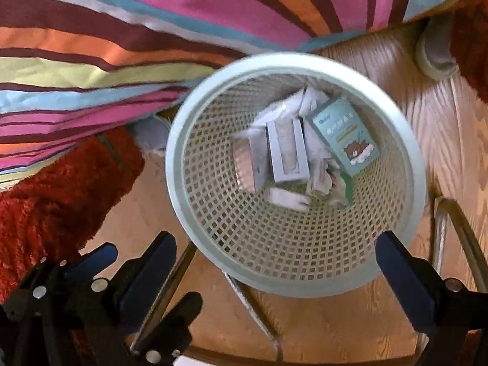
Input: I need to know which is nearer the camera, the striped bedspread located at (91, 13) or the white box located at (294, 140).
Output: The striped bedspread
Input: How long is the white box located at (294, 140) please in cm? A rough figure will do. Don't use digits.
Output: Eight centimetres
Input: Do you know how wide the white box located at (294, 140) is in cm? A rough figure will do. Don't use digits.
Output: Five centimetres
Input: What's the spatial distance between the white box located at (294, 140) and the striped bedspread located at (91, 13) in cm? A rough figure will do. Don't use digits.
Output: Twenty-eight centimetres
